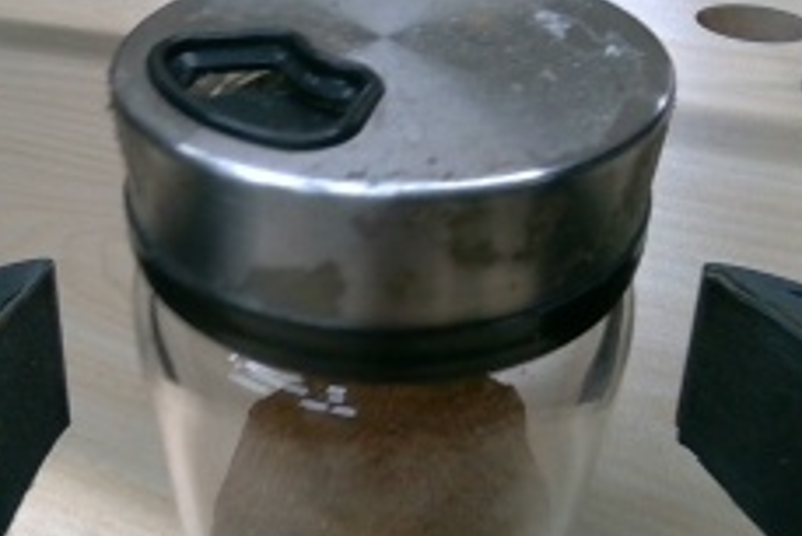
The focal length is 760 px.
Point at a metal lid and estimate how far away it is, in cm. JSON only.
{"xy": [390, 113], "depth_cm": 6.8}
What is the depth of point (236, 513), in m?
0.09
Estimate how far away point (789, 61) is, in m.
0.32
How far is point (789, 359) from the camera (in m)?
0.08
